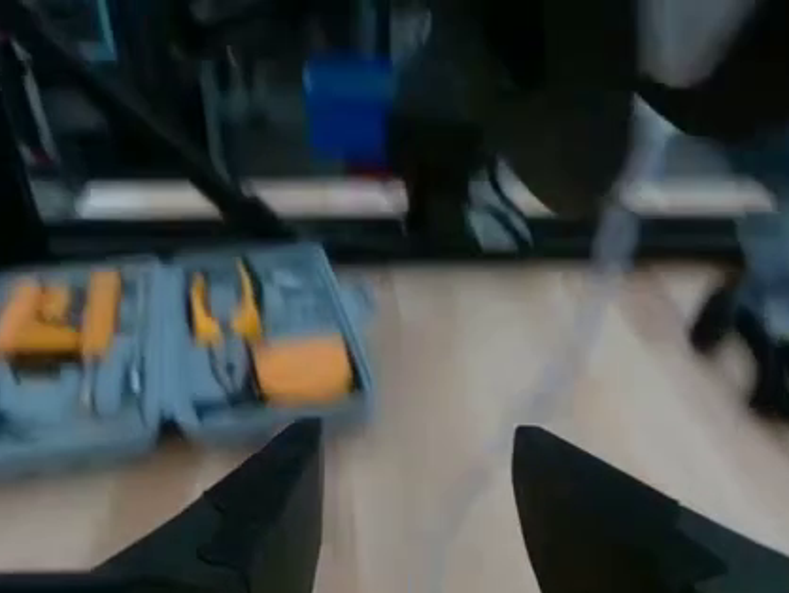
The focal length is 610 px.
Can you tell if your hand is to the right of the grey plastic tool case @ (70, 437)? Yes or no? yes
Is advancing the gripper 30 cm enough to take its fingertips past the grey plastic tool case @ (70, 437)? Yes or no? yes
